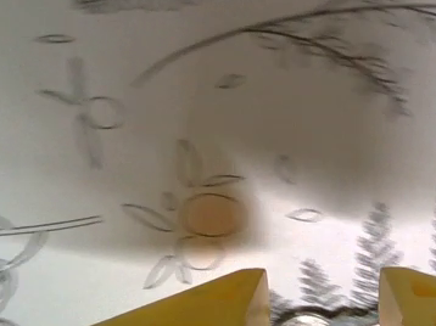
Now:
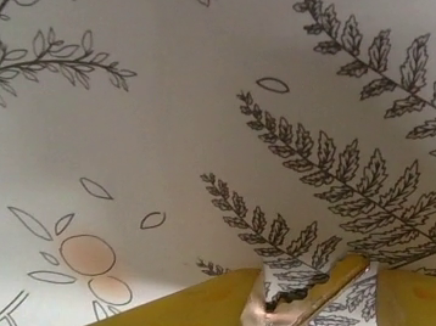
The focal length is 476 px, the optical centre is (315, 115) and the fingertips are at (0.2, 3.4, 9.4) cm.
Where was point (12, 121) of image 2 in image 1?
[276, 82]
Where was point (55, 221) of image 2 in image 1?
[215, 174]
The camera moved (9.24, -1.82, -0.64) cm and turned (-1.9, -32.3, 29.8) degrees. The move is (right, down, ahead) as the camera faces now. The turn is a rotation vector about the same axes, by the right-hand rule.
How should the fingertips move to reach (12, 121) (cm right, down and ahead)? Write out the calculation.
In image 1: (276, 82)
Lens distortion: small
Without the rotation = (276, 82) rotated by (1.9, 32.3, -29.8) degrees = (532, 13)
Shift in x = 532 - 12 = 520 px
Pixels from centre = 532 - 315 = 217 px
Depth = (focal length * move right - pixels from centre * move ahead) / shift = (476 * 9.24 - 217 * (-0.64)) / 520 = (4398.24 - (-138.88)) / 520 = 4537.12 / 520 = 8.7 cm
Right of the camera = (x - centre x) * depth / focal length = (12 - 315) * 8.7 / 476 = -5.5 cm
Down from the camera = (y - centre y) * depth / focal length = (121 - 115) * 8.7 / 476 = 0.1 cm
Offset = (right, down, depth) - fingertips = (-5.5, 0.1, 8.7) - (0.2, 3.4, 9.4) = (-5.7, -3.3, -0.7) cm
Between the fingers? no
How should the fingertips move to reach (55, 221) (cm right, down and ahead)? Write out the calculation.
In image 1: (215, 174)
Lens distortion: small
Without the rotation = (215, 174) rotated by (1.9, 32.3, -29.8) degrees = (522, 133)
Shift in x = 522 - 55 = 467 px
Pixels from centre = 522 - 315 = 207 px
Depth = (focal length * move right - pixels from centre * move ahead) / shift = (476 * 9.24 - 207 * (-0.64)) / 467 = (4398.24 - (-132.48)) / 467 = 4530.72 / 467 = 9.7 cm
Right of the camera = (x - centre x) * depth / focal length = (55 - 315) * 9.7 / 476 = -5.3 cm
Down from the camera = (y - centre y) * depth / focal length = (221 - 115) * 9.7 / 476 = 2.2 cm
Offset = (right, down, depth) - fingertips = (-5.3, 2.2, 9.7) - (0.2, 3.4, 9.4) = (-5.5, -1.2, 0.3) cm
Between the fingers? no
